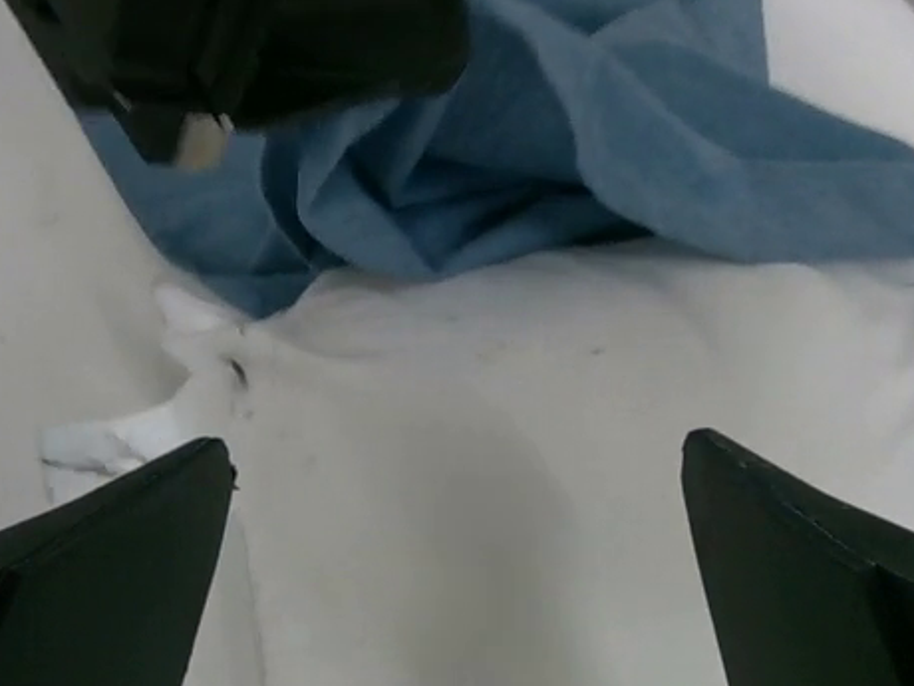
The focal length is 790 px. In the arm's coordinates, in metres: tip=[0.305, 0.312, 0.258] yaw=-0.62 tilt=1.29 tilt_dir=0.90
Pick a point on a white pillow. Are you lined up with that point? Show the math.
White pillow: at (380, 494)
Spot straight below the gripper: (425, 527)
Gap right in the picture ≈ -0.013 m
Gap up in the picture ≈ 0.011 m
Picture right, in the arm's axes = (cos(yaw), sin(yaw)) = (cos(-0.62), sin(-0.62)) = (0.814, -0.581)
Picture up, in the arm's axes = (-sin(yaw), cos(yaw)) = (0.581, 0.814)
Move = gap right × picture right + gap up × picture up = -0.013 × (0.814, -0.581) + 0.011 × (0.581, 0.814) = (-0.004, 0.017) m
New position = tip + move = (0.305, 0.312) + (-0.004, 0.017) = (0.301, 0.329) m
Distance to move = √((-0.004)² + 0.017²) = 0.017 m
Lined up (within 0.02 m)? 0.017 < 0.02, so yes
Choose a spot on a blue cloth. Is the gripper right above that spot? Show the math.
Blue cloth: at (579, 0)
Spot straight below the gripper: (425, 527)
Gap right in the picture ≈ 0.094 m
Gap up in the picture ≈ 0.334 m
Picture right, in the arm's axes = (cos(yaw), sin(yaw)) = (cos(-0.62), sin(-0.62)) = (0.814, -0.581)
Picture up, in the arm's axes = (-sin(yaw), cos(yaw)) = (0.581, 0.814)
Move = gap right × picture right + gap up × picture up = 0.094 × (0.814, -0.581) + 0.334 × (0.581, 0.814) = (0.271, 0.217) m
New position = tip + move = (0.305, 0.312) + (0.271, 0.217) = (0.576, 0.529) m
Distance to move = √(0.271² + 0.217²) = 0.347 m
Lined up (within 0.02 m)? 0.347 ≥ 0.02, so no
